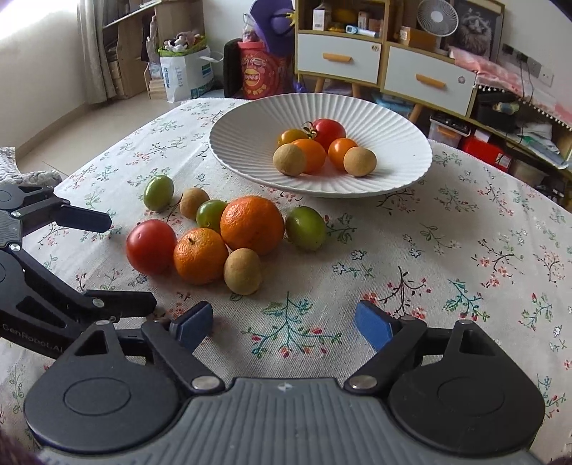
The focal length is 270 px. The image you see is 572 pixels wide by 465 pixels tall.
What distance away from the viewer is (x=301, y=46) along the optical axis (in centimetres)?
89.6

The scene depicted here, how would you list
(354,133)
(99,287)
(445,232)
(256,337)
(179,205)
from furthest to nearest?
(354,133) → (179,205) → (445,232) → (99,287) → (256,337)

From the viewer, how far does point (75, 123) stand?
1.401 m

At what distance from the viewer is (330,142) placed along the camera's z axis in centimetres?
24.5

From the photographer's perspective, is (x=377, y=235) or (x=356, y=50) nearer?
(x=377, y=235)

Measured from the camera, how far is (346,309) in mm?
153

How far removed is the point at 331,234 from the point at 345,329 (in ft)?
0.241

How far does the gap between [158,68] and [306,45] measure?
97.5 centimetres

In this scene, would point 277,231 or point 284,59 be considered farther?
point 284,59

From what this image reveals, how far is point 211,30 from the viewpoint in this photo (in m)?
1.223

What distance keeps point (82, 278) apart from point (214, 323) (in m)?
0.125

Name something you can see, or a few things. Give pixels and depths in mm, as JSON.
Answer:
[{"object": "small orange", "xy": [200, 256], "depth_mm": 151}, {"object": "larger orange", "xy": [252, 225], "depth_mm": 159}, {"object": "longan", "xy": [243, 271], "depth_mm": 149}]

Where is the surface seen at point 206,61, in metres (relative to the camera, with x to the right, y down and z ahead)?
(-0.445, -1.050, 1.230)

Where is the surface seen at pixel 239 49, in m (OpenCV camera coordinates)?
(-0.221, -0.963, 1.053)

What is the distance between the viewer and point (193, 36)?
1117 millimetres

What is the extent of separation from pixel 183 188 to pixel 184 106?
25.8 cm

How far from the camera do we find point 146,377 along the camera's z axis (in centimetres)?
5.1

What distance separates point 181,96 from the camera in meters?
1.327
